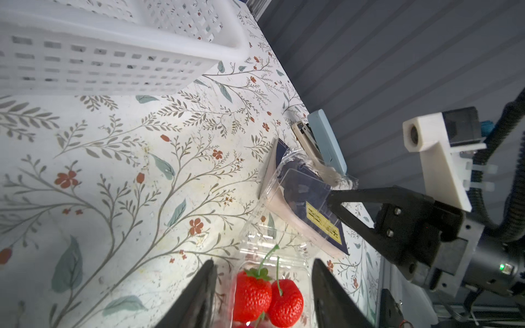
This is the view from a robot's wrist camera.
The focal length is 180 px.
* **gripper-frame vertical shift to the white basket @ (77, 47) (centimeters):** up 9.7
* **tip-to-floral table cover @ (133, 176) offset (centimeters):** left 11.8, then up 0.1, then forward 8.4
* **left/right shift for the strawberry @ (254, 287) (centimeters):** left 0.7
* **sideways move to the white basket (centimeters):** left 11.3
